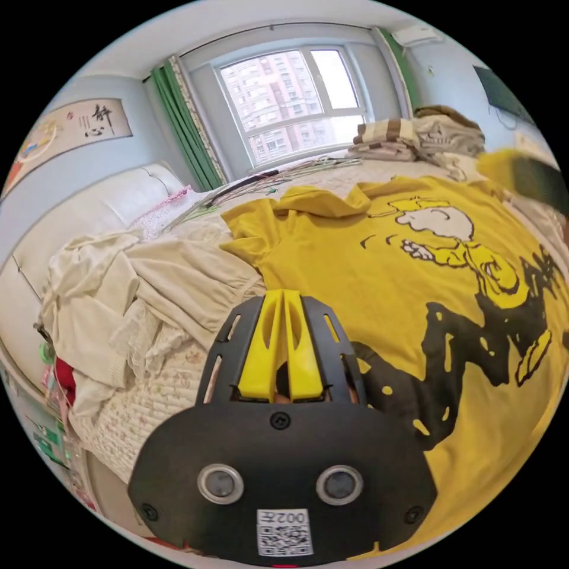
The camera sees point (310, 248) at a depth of 250 millimetres.
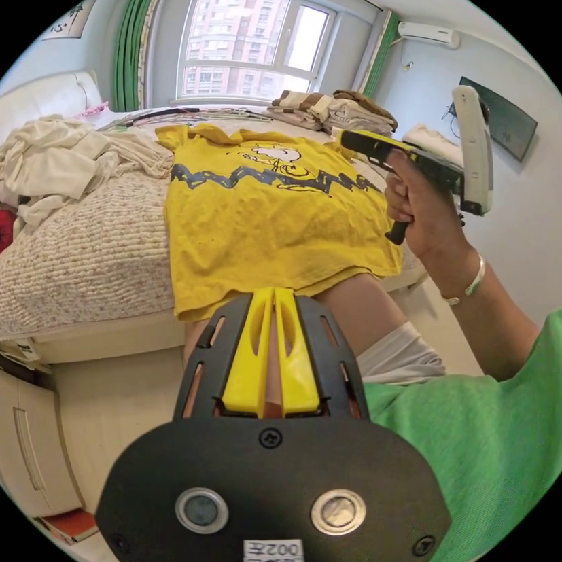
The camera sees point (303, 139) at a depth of 726 millimetres.
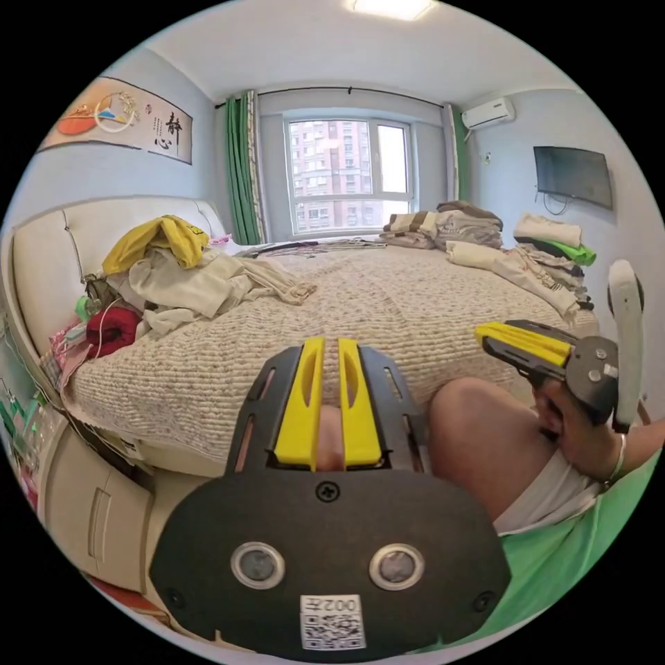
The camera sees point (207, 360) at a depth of 311 millimetres.
